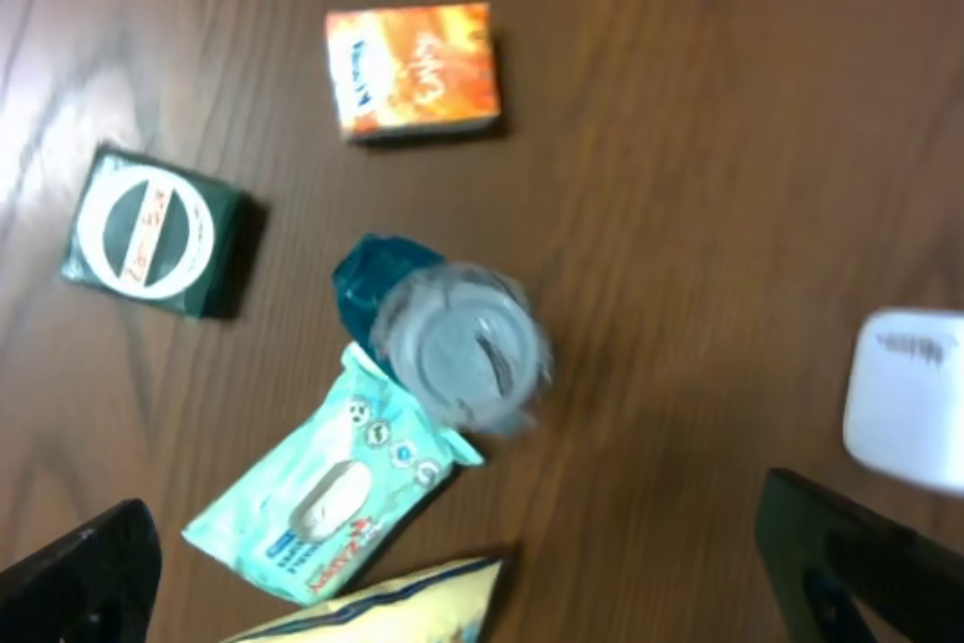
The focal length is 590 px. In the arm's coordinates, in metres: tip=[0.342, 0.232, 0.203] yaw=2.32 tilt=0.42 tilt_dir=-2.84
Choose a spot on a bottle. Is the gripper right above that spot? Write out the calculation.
Bottle: pixel (446, 344)
Spot straight below the gripper: (366, 376)
Error right in the image ≈ 0.008 m
Error up in the image ≈ 0.028 m
Image right, in the arm's axes = (cos(yaw), sin(yaw)) = (cos(2.32), sin(2.32)) = (-0.681, 0.732)
Image up, in the arm's axes = (-sin(yaw), cos(yaw)) = (-0.732, -0.681)
Move = error right × image right + error up × image up = 0.008 × (-0.681, 0.732) + 0.028 × (-0.732, -0.681) = (-0.026, -0.013) m
New position = tip + move = (0.342, 0.232) + (-0.026, -0.013) = (0.316, 0.219) m
Distance to move = √((-0.026)² + (-0.013)²) = 0.029 m
Lined up (within 0.02 m)? 0.029 ≥ 0.02, so no
